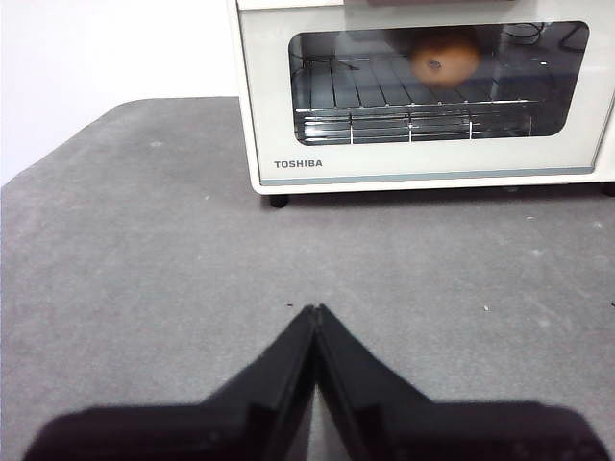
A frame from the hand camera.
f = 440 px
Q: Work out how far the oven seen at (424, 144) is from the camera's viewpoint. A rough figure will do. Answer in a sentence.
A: The z-distance from the camera to the oven seen at (424, 144) is 37 cm.
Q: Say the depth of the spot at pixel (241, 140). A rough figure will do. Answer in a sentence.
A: The picture puts the spot at pixel (241, 140) at a depth of 57 cm.
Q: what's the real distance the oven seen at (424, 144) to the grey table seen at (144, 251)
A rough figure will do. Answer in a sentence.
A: Measured in 3D, the distance from the oven seen at (424, 144) to the grey table seen at (144, 251) is 25 cm.
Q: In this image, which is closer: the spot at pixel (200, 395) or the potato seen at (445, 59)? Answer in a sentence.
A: Between the spot at pixel (200, 395) and the potato seen at (445, 59), the lens is nearest to the spot at pixel (200, 395).
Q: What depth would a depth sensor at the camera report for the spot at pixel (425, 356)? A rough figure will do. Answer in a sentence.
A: Measured from the camera, the spot at pixel (425, 356) is 26 cm away.
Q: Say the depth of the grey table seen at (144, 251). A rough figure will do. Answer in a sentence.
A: Judging by eye, the grey table seen at (144, 251) is 37 cm from the camera.
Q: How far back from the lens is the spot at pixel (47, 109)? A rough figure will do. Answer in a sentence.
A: The scene depth at the spot at pixel (47, 109) is 79 cm.
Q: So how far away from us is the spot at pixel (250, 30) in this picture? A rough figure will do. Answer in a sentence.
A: Along the camera's viewing axis, the spot at pixel (250, 30) is 32 cm out.
